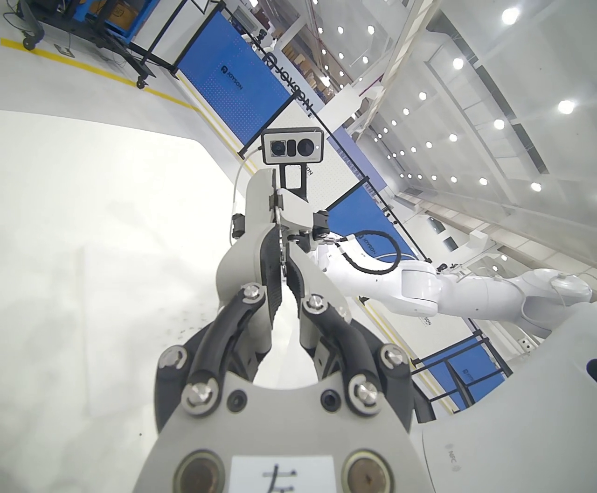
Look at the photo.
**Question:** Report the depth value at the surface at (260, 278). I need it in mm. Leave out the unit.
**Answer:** 96

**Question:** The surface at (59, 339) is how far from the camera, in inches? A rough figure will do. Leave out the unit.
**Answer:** 8

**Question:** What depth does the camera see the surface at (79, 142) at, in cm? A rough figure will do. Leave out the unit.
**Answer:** 34

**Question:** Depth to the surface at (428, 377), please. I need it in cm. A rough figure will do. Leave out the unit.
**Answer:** 357

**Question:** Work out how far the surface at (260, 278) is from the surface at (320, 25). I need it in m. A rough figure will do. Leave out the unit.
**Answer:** 7.72

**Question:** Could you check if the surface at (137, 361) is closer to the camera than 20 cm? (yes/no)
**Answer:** No.

